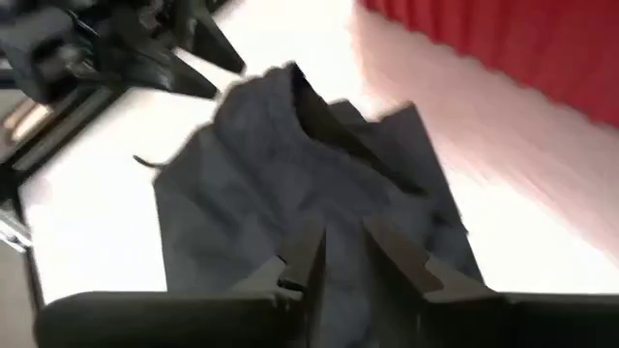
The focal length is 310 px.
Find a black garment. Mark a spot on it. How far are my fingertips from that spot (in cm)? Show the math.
Where the fingertips would meet: at (342, 229), depth ≈ 10.9 cm
Black garment: at (288, 163), depth ≈ 30.6 cm
Forward = object depth - fingertip depth = 30.6 - 10.9 = 19.7 cm
Right of the fingertips ≈ -3.4 cm
Down from the fingertips ≈ -3.0 cm
Straight-line distance = √(forward² + right² + down²) = √(19.7² + (-3.4)² + (-3.0)²) = 20.2 cm
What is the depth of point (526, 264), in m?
0.23
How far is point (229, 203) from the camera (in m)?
0.32
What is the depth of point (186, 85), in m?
0.23
